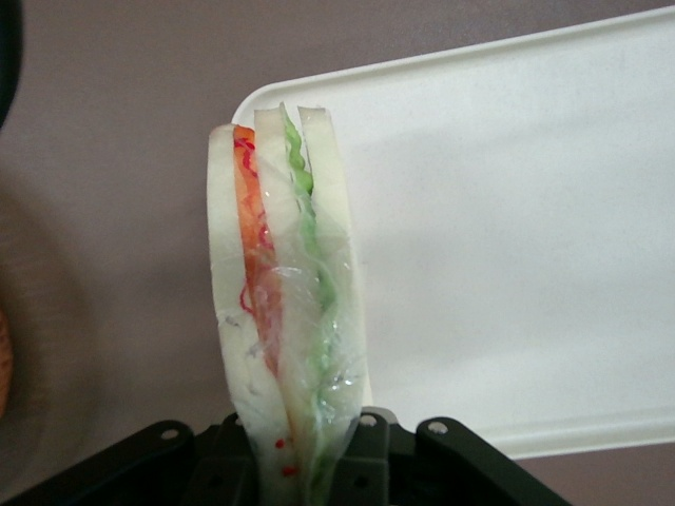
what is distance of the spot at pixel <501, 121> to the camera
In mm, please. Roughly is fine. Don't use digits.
Two hundred forty millimetres.
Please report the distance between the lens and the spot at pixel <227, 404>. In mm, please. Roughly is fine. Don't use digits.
Two hundred ninety-three millimetres.
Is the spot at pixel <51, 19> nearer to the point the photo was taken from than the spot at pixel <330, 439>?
No.
